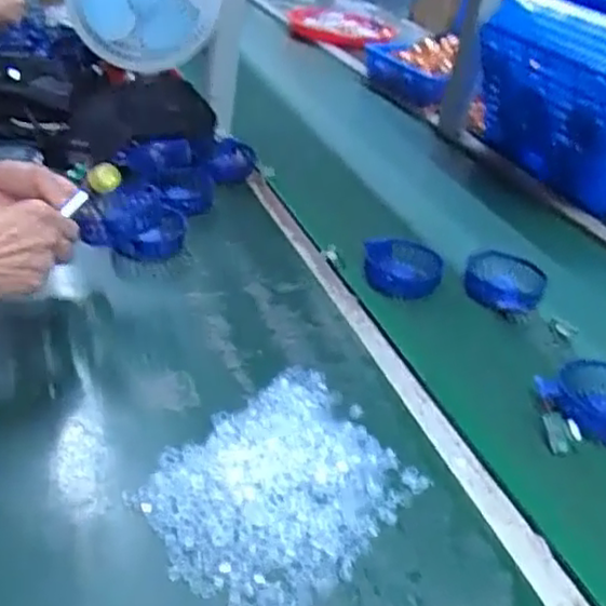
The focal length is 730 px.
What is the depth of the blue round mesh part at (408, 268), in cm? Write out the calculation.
Opposite edges: (363, 268), (443, 268)
Real size ≈ 9.3 cm
Size in pixels = 443 - 363 = 80 px
Depth = focal length × real size / size in pixels = 730 × 9.3 / 80 = 84.9 cm
